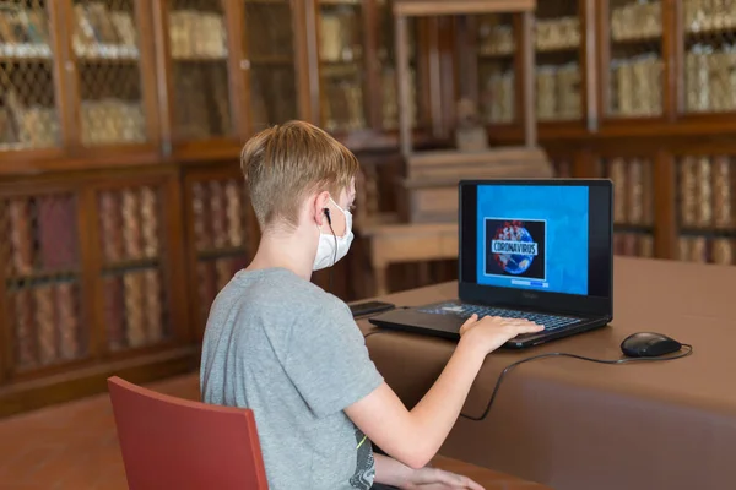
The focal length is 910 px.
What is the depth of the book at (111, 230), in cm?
420.7
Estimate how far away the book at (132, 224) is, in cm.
427.7
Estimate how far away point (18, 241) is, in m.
3.95
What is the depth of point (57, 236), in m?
4.06
